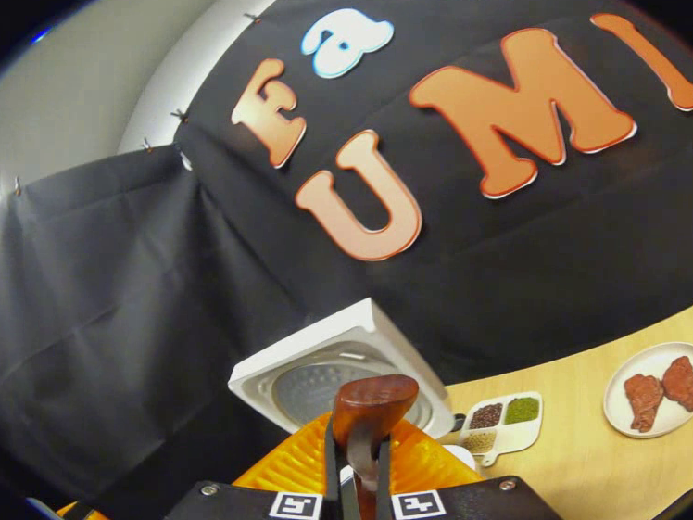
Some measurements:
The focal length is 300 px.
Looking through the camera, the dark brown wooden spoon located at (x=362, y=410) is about 8.8 centimeters away.
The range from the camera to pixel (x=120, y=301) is 61.1 centimeters.
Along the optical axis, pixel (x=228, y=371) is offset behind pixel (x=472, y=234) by 11.6 centimeters.
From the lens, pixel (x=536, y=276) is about 54.3 centimeters away.
